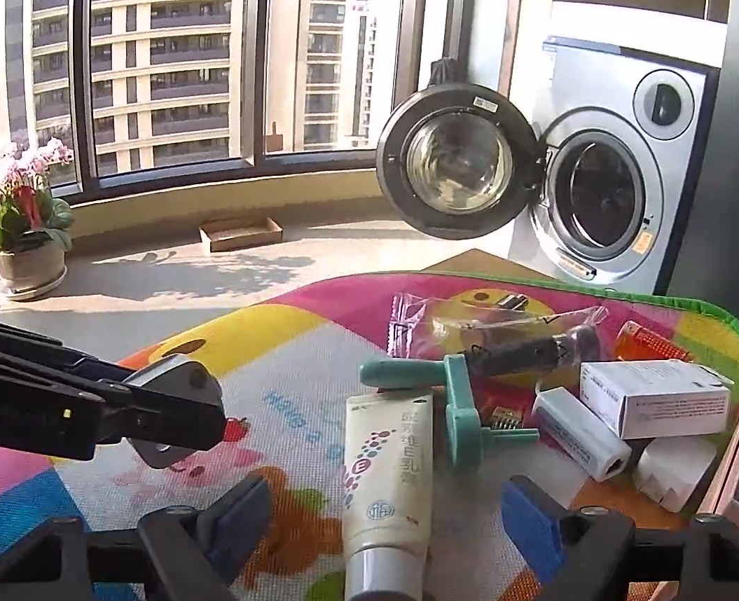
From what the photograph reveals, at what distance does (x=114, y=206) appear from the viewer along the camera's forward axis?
71.39 inches

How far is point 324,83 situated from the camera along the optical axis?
2.218 meters

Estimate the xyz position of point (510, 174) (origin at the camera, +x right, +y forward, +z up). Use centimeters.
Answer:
(43.7, 157.3, 40.5)

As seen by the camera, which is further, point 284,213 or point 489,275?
point 284,213

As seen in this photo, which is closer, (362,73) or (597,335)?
(597,335)

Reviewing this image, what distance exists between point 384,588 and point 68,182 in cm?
212.8

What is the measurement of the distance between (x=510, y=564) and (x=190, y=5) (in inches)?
85.96

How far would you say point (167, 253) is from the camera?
1.837m

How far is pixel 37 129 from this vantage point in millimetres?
1671

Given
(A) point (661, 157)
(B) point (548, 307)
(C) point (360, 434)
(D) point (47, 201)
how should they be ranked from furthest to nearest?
(D) point (47, 201), (A) point (661, 157), (B) point (548, 307), (C) point (360, 434)

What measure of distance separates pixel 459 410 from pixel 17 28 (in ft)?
7.039

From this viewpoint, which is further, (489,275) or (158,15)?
(158,15)

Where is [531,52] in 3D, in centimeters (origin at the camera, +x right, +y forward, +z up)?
(53.2, 157.1, 85.2)

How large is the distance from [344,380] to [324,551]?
0.115m

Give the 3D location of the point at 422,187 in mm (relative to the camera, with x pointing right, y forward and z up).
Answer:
(170, 1670, 370)

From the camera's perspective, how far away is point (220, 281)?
1.655m

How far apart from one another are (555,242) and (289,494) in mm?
1499

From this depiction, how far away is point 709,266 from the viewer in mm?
1091

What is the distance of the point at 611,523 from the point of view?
8.5 cm

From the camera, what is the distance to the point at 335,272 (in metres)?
1.772

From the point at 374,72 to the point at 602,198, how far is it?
4.280 feet

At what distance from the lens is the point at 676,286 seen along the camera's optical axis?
3.913ft

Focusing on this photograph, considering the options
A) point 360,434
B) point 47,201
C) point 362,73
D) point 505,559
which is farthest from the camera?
point 362,73
